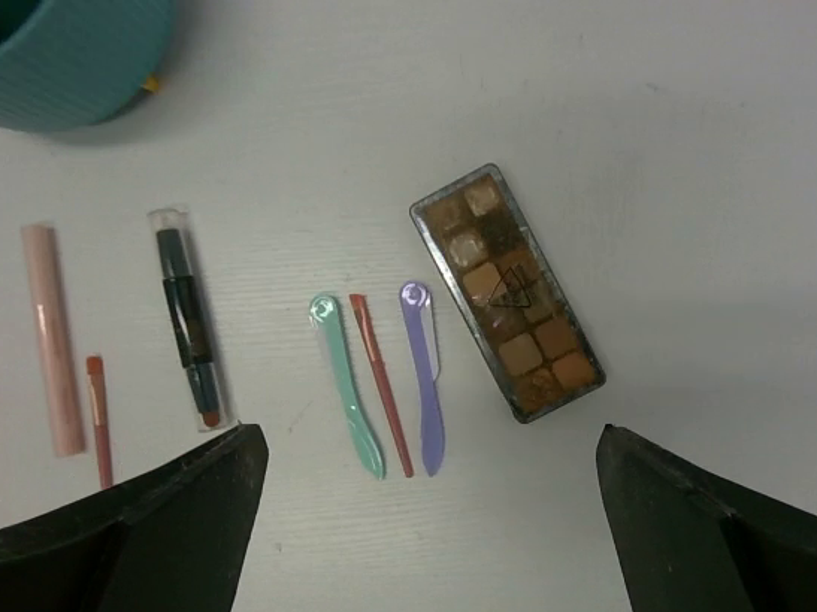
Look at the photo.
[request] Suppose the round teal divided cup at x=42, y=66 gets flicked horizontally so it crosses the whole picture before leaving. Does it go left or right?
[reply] Right
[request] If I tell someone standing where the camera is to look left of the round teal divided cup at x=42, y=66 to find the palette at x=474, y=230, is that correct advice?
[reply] No
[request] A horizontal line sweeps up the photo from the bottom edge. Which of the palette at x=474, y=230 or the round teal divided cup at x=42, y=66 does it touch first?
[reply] The palette
